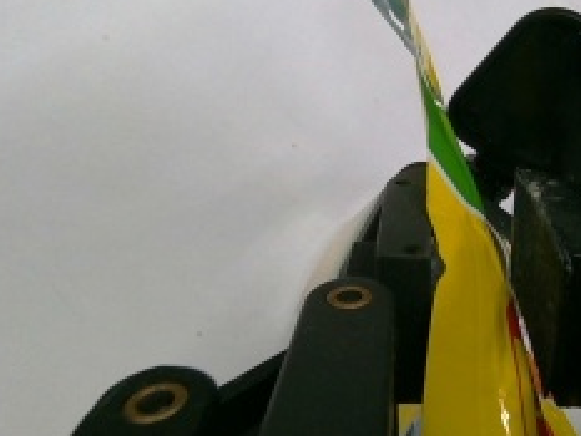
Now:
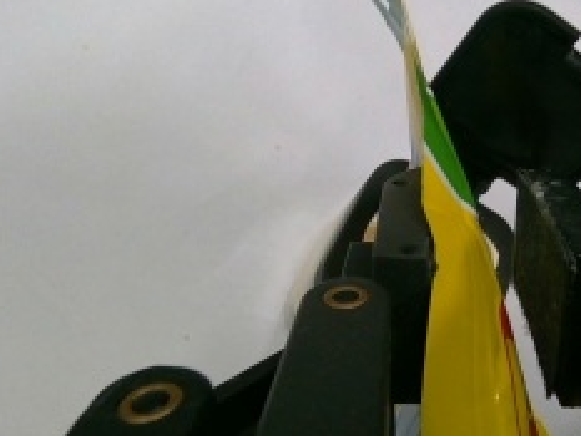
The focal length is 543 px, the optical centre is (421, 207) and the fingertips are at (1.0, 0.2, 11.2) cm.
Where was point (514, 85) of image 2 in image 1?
[545, 93]
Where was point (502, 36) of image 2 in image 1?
[537, 43]
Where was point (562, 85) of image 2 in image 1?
out of view
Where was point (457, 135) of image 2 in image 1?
[480, 140]
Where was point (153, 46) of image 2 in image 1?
[173, 39]
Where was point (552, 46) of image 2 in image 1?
out of view
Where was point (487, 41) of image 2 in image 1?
[521, 47]
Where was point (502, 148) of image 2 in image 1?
[523, 154]
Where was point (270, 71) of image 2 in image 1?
[288, 69]
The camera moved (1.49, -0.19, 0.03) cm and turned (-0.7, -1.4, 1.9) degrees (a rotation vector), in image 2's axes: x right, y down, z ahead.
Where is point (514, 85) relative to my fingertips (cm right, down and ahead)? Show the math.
In image 1: (545, 93)
Lens distortion: small
Without the rotation = (545, 93) rotated by (0.7, 1.4, -1.9) degrees = (555, 81)
Parallax in x = 555 - 514 = 41 px
Pixels from centre = 555 - 421 = 134 px
Depth = (focal length × move right - pixels from centre × move ahead) / parallax = (543 × 1.49 - 134 × 0.03) / 41 = (809.07 - 4.02) / 41 = 805.05 / 41 = 19.6 cm
Right of the camera = (x - centre x) × depth / focal length = (514 - 421) × 19.6 / 543 = 3.4 cm
Down from the camera = (y - centre y) × depth / focal length = (85 - 207) × 19.6 / 543 = -4.4 cm
Offset = (right, down, depth) - fingertips = (3.4, -4.4, 19.6) - (1.0, 0.2, 11.2) = (2.4, -4.6, 8.4) cm
If I closed now, would that point be between the fingertips? no
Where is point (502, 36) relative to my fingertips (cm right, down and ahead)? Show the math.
In image 1: (537, 43)
Lens distortion: small
Without the rotation = (537, 43) rotated by (0.7, 1.4, -1.9) degrees = (546, 31)
Parallax in x = 546 - 502 = 44 px
Pixels from centre = 546 - 421 = 125 px
Depth = (focal length × move right - pixels from centre × move ahead) / parallax = (543 × 1.49 - 125 × 0.03) / 44 = (809.07 - 3.75) / 44 = 805.32 / 44 = 18.3 cm
Right of the camera = (x - centre x) × depth / focal length = (502 - 421) × 18.3 / 543 = 2.7 cm
Down from the camera = (y - centre y) × depth / focal length = (36 - 207) × 18.3 / 543 = -5.8 cm
Offset = (right, down, depth) - fingertips = (2.7, -5.8, 18.3) - (1.0, 0.2, 11.2) = (1.7, -6.0, 7.1) cm
If I closed now, would that point be between the fingertips? no
